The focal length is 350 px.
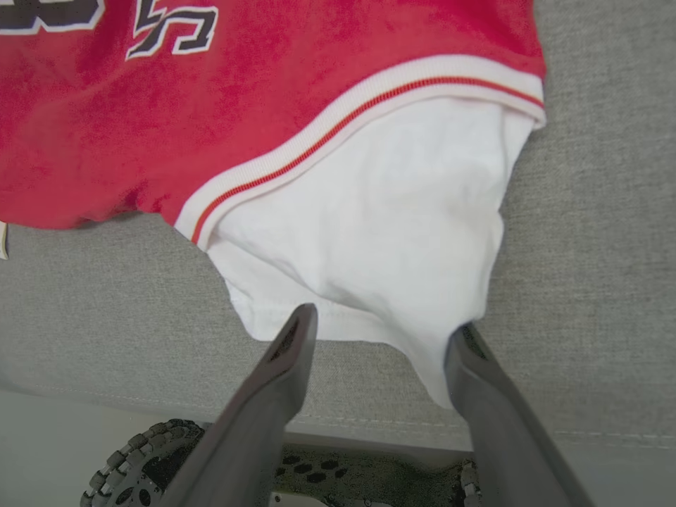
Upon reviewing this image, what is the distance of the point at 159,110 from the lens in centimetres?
15.9

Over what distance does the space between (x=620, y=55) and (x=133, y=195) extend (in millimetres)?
191

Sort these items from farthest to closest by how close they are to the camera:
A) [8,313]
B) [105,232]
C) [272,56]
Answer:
1. [8,313]
2. [105,232]
3. [272,56]

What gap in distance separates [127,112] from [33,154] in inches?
2.91

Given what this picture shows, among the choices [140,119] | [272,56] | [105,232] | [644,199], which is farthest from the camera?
[105,232]

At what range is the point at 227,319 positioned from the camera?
0.168m

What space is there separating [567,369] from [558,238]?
4.4 centimetres

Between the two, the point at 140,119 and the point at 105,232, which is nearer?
the point at 140,119

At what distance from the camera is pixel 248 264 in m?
0.142

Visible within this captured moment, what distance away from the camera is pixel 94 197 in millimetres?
180

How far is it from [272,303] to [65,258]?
0.146 meters

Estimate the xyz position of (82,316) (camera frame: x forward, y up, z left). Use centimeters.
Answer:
(21.3, -3.7, 14.7)

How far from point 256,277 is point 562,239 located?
0.358ft

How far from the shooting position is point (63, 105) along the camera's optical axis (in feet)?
0.584

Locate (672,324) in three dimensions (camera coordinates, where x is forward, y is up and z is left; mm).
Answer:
(91, -21, -98)

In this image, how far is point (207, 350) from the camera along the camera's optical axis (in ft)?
0.578

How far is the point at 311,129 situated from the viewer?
12.1 centimetres

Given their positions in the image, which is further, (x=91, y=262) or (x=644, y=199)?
(x=91, y=262)

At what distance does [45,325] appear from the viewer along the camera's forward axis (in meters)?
0.232

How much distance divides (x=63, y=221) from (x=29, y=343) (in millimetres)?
110

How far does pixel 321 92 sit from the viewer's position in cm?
12.0

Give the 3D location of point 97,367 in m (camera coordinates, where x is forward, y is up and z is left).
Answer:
(0.217, -0.067, 0.142)

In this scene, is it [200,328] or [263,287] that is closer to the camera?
[263,287]
